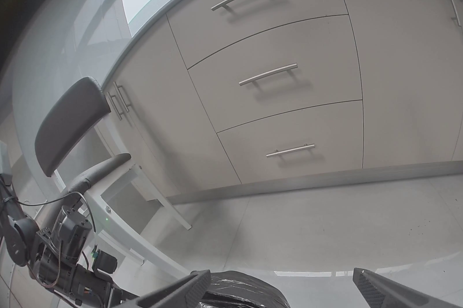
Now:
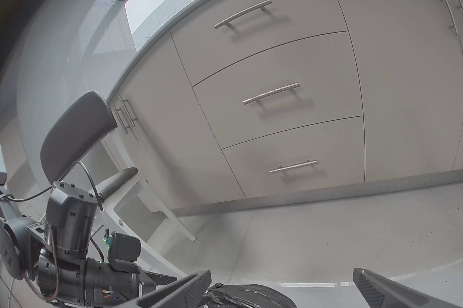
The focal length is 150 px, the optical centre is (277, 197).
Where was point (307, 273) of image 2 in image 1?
[303, 260]
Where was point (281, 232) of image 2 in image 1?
[277, 218]
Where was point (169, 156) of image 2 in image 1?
[164, 142]
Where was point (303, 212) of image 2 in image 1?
[300, 199]
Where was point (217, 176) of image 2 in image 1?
[212, 161]
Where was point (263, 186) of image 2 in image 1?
[259, 171]
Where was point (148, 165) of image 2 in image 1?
[143, 151]
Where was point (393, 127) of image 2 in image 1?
[393, 113]
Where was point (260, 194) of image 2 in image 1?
[255, 180]
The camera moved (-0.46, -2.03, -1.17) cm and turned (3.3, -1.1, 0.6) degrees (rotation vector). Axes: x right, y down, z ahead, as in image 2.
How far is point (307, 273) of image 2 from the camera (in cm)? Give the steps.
Match in image 1: (303, 260)
Lens distortion: too large to triangulate
Depth ≈ 41.5 cm
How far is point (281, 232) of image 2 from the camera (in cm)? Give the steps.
Match in image 1: (277, 218)
Lens distortion: small
Without the rotation = (277, 218) rotated by (-3.3, 1.1, -0.6) degrees = (280, 227)
Shift in y = 227 - 232 = -5 px, too small to triangulate
Depth ≈ 57.5 cm
